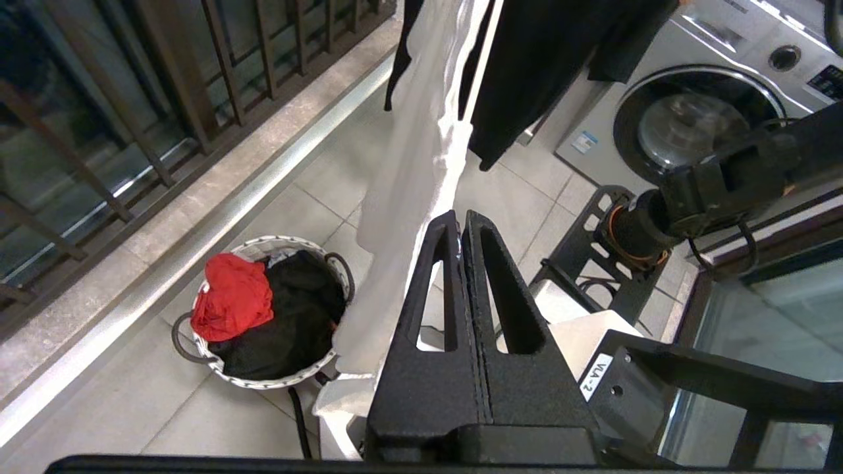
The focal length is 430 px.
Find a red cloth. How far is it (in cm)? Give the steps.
Pixel: (232, 304)
Opposite edges: (225, 341), (248, 261)
Size in the image = sqrt((248 - 225)^2 + (341 - 261)^2) = 83 px
Actual size: about 18.9 cm
Distance = focal length * actual size / size in the image = 430 * 18.9 / 83 = 97.9 cm
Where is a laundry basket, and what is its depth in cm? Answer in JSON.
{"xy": [217, 365], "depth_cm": 96.8}
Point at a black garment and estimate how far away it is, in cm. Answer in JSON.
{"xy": [297, 323], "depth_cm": 104.0}
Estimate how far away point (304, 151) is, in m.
1.442
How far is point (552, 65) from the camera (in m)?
0.768
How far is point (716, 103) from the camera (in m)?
1.284
